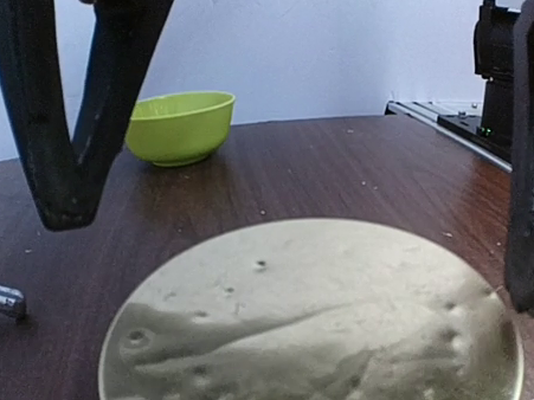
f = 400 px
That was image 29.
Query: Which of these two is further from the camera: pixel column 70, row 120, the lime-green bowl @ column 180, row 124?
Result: Pixel column 70, row 120
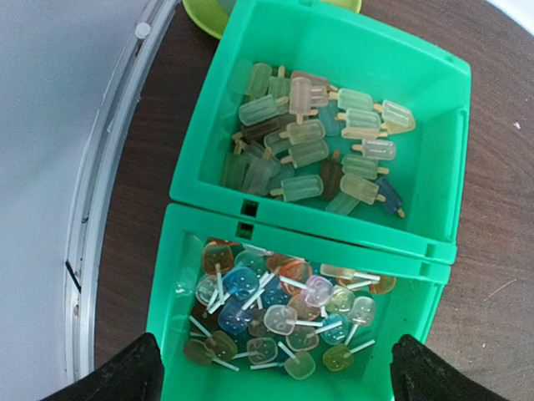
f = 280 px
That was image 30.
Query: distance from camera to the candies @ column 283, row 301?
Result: 7.2 inches
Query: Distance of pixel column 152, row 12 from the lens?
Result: 9.0 inches
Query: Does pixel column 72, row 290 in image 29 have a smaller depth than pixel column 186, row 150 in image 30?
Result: No
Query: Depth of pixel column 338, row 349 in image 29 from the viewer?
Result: 2.5 inches
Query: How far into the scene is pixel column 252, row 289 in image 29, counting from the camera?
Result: 3.2 inches
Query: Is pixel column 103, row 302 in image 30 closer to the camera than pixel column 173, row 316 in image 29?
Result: No
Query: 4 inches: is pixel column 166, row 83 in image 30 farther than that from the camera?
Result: Yes
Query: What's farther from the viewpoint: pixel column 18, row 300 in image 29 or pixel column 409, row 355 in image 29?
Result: Pixel column 18, row 300 in image 29
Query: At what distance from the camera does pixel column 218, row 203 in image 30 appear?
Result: 4.5 inches
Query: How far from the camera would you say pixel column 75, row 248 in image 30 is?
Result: 8.9 inches
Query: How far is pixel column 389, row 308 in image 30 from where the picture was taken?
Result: 7.5 inches
